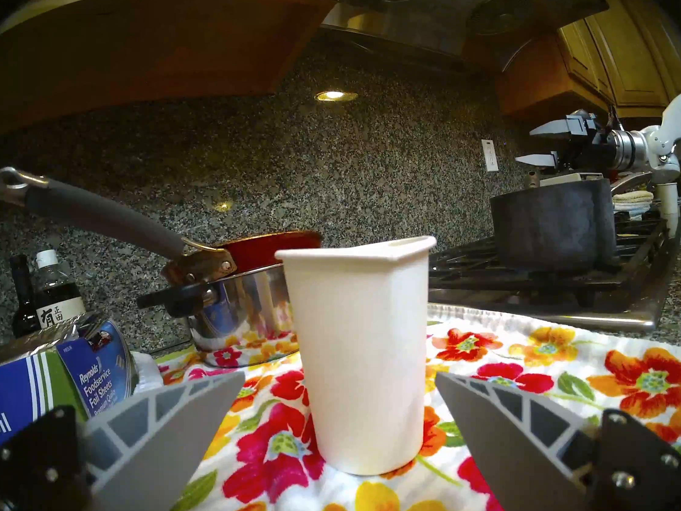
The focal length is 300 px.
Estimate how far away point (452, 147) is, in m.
0.868
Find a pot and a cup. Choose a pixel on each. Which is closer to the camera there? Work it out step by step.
Pot: pixel (556, 227), depth ≈ 29.1 cm
Cup: pixel (359, 300), depth ≈ 11.0 cm
Comparison: 11.0 < 29.1
Closer: cup
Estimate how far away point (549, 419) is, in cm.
6.7
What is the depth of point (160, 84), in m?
0.438
